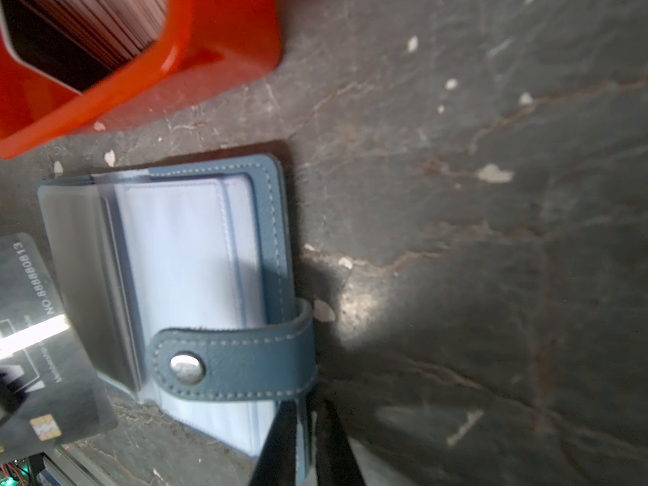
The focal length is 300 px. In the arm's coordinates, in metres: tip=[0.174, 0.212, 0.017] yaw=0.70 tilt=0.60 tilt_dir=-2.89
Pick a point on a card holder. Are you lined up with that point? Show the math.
Card holder: at (170, 240)
Where the gripper would land, going straight down: (304, 412)
Offset right in the image ≈ -0.053 m
Offset up in the image ≈ 0.046 m
Image right, in the arm's axes = (cos(yaw), sin(yaw)) = (cos(0.70), sin(0.70)) = (0.765, 0.644)
Image up, in the arm's axes = (-sin(yaw), cos(yaw)) = (-0.644, 0.765)
Move = offset right × image right + offset up × image up = -0.053 × (0.765, 0.644) + 0.046 × (-0.644, 0.765) = (-0.070, 0.001) m
Goal = tip + move = (0.174, 0.212) + (-0.070, 0.001) = (0.104, 0.213) m
Length of the move = √((-0.070)² + 0.001²) = 0.070 m
Lined up (within 0.02 m)? 0.070 ≥ 0.02, so no
